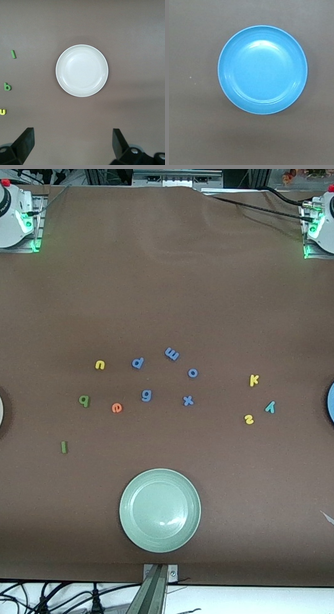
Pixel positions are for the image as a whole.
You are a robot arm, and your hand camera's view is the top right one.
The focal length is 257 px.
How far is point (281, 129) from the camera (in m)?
0.613
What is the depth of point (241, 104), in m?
0.582
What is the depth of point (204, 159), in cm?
62.7
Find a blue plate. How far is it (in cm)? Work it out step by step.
Position in the image: (263, 69)
Edge pixels: (217, 70), (307, 70)
Size in the image = 307 − 217 = 90 px
Actual size ≈ 19.9 cm
Distance from the camera = focal length × actual size / size in the image = 257 × 19.9 / 90 = 56.8 cm
